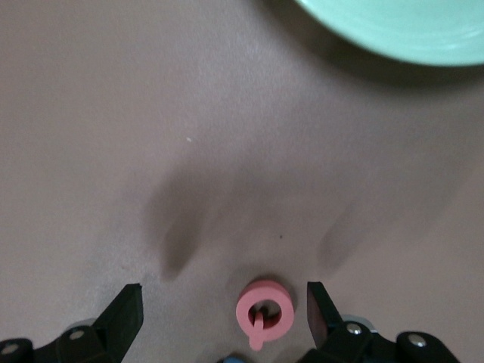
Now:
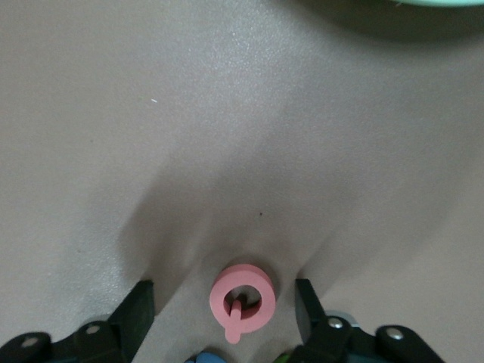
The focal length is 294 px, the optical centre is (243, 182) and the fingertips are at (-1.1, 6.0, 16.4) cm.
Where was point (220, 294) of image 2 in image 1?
[245, 306]
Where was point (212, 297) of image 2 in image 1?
[238, 309]
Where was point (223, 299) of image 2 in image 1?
[248, 311]
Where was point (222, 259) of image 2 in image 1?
[246, 274]
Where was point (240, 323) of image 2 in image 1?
[263, 332]
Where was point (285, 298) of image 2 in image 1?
[302, 310]
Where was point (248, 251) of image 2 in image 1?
[269, 268]
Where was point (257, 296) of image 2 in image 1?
[277, 308]
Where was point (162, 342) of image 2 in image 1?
[193, 347]
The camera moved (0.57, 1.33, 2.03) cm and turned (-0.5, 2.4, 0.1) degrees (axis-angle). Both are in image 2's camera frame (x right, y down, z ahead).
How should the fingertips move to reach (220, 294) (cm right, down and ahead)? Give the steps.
Match in image 1: (245, 306)
Lens distortion: small
Corrected for the turn = (245, 306) rotated by (0.5, -2.4, -0.1) degrees = (233, 303)
Parallax in x = 233 - 220 = 13 px
Pixels from centre = 233 - 243 = -10 px
Depth = (focal length * move right - pixels from centre * move ahead) / parallax = (294 * 0.57 - (-10) * 2.03) / 13 = (167.58 - (-20.3)) / 13 = 187.88 / 13 = 14.5 cm
Right of the camera = (x - centre x) * depth / focal length = (220 - 243) * 14.5 / 294 = -1.1 cm
Down from the camera = (y - centre y) * depth / focal length = (294 - 182) * 14.5 / 294 = 5.5 cm
Offset = (right, down, depth) - fingertips = (-1.1, 5.5, 14.5) - (-1.1, 6.0, 16.4) = (0.0, -0.5, -1.9) cm
If I closed now, would that point be between the fingertips? yes
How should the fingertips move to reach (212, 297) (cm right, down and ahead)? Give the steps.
Match in image 1: (238, 309)
Lens distortion: small, but the shift is too small to rely on once the turn is undone
Depth ≈ 14.4 cm
Right of the camera = (x - centre x) * depth / focal length = (212 - 243) * 14.4 / 294 = -1.5 cm
Down from the camera = (y - centre y) * depth / focal length = (297 - 182) * 14.4 / 294 = 5.6 cm
Offset = (right, down, depth) - fingertips = (-1.5, 5.6, 14.4) - (-1.1, 6.0, 16.4) = (-0.4, -0.4, -2.0) cm
If I closed now, would that point be between the fingertips? yes
